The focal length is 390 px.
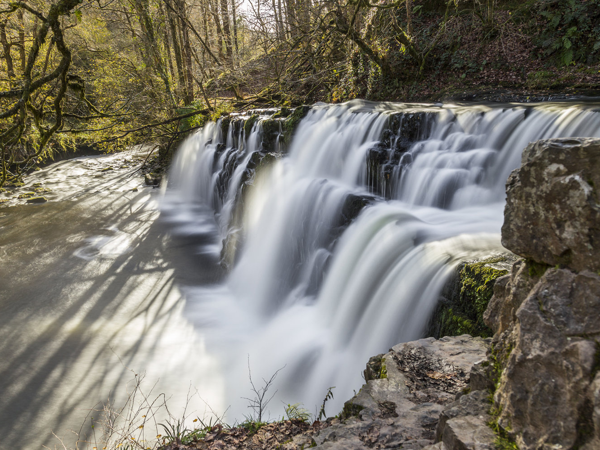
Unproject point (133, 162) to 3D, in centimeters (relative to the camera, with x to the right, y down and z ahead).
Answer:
(-716, -267, 1662)

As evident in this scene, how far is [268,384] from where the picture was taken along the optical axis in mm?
4184

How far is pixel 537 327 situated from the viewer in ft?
4.83

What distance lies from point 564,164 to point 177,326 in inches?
227

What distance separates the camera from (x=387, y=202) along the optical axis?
6118mm

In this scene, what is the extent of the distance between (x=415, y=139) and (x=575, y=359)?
5.96m

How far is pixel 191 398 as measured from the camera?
462cm

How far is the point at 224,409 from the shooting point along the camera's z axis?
4.43 metres

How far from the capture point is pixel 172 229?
1009cm

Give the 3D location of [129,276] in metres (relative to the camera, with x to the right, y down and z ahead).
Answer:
(-3.36, 1.00, 7.62)

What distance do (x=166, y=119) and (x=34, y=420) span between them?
433 inches

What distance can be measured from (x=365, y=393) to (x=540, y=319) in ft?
4.24

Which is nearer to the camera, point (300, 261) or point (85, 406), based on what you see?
point (85, 406)

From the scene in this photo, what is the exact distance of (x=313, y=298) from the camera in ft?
19.0

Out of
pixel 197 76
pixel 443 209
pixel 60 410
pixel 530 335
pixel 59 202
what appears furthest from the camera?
pixel 197 76

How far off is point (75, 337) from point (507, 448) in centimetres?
592

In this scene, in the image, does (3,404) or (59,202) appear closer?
(3,404)

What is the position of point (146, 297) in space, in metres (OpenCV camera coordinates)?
(-2.73, 1.28, 6.88)

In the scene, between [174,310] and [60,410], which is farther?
[174,310]

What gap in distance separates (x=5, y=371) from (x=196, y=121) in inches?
407

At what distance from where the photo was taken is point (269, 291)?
6.72 meters

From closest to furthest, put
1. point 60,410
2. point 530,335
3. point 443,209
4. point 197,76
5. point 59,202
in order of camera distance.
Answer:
point 530,335, point 60,410, point 443,209, point 59,202, point 197,76

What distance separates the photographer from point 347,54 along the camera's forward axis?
12.6m
